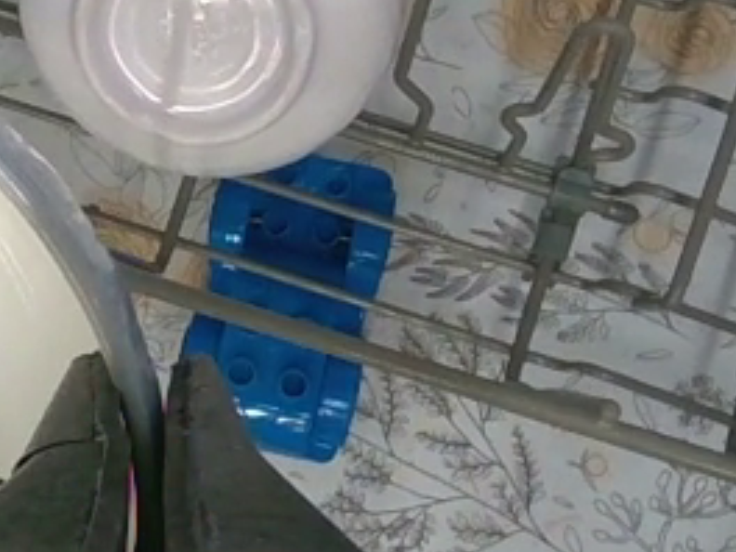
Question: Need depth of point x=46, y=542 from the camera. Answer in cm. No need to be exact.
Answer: 9 cm

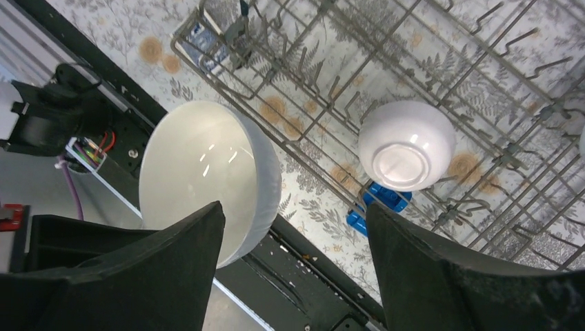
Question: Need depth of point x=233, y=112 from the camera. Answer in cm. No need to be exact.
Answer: 19 cm

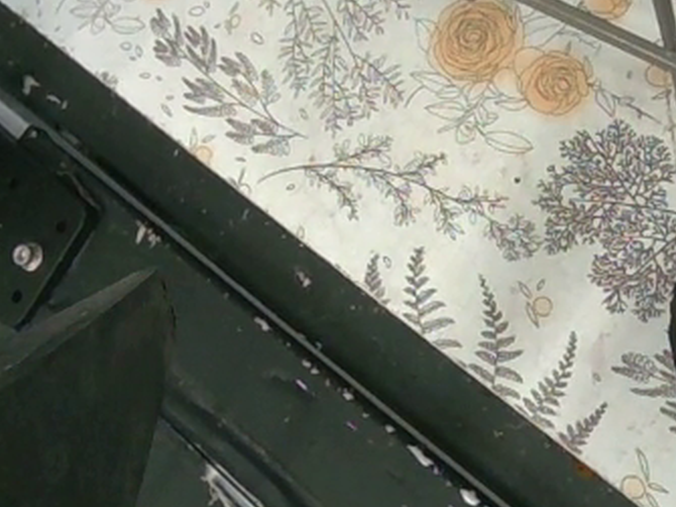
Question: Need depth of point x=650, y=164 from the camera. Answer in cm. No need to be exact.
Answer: 32 cm

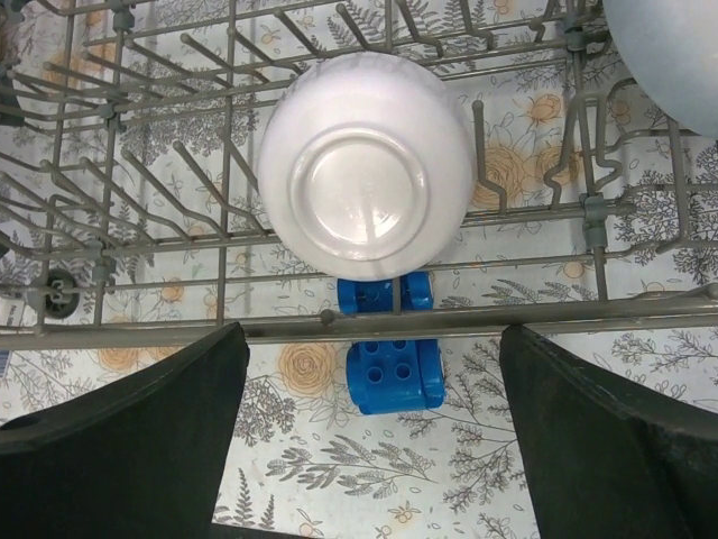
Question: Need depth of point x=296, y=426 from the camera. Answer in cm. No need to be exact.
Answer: 32 cm

